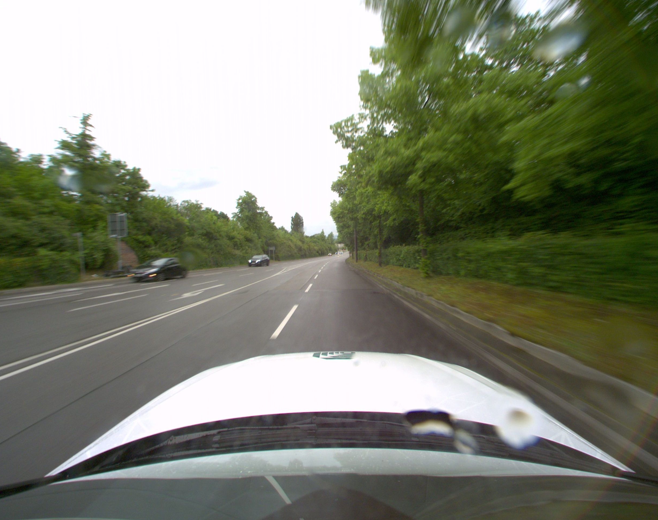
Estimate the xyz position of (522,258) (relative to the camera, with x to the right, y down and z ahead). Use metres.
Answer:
(4.28, -0.03, 5.75)

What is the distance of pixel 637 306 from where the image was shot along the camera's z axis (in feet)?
12.0

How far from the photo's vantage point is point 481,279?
768 cm

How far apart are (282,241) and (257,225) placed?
14270 mm

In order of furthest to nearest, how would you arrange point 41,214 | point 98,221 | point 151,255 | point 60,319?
point 151,255
point 98,221
point 41,214
point 60,319

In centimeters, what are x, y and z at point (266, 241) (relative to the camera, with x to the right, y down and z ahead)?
(-1333, -393, 5574)

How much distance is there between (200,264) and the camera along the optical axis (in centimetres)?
2717

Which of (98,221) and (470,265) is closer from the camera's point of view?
(470,265)

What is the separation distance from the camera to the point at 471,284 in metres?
7.48

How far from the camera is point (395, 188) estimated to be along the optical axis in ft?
30.7

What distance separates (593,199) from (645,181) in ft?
4.32

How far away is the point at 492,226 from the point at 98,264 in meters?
23.4

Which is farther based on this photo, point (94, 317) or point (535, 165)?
point (94, 317)

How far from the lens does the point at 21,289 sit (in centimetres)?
1242

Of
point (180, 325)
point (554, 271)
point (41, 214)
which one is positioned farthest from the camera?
point (41, 214)

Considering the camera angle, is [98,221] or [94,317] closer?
[94,317]

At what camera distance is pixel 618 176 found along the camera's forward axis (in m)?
7.39

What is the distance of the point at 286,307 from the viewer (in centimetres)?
773

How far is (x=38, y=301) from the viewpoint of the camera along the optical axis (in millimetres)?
9795

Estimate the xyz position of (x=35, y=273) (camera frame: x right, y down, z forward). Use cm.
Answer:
(-1460, 63, 1307)

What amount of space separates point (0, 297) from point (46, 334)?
9.56 metres

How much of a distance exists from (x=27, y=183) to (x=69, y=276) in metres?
6.23

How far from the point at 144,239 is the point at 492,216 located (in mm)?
26326
